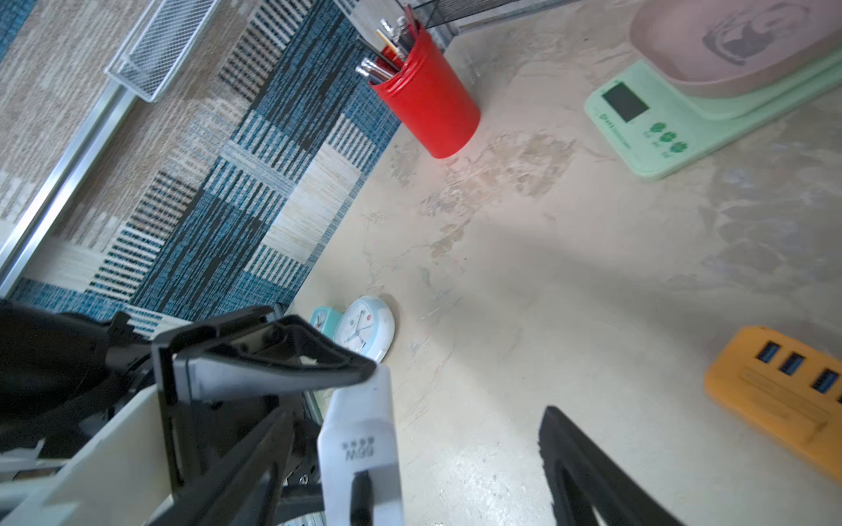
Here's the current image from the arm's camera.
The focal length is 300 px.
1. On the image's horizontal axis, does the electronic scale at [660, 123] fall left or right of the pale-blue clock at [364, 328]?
right
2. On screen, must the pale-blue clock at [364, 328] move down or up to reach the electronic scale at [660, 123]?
up
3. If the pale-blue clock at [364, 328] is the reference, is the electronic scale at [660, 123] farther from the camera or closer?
closer
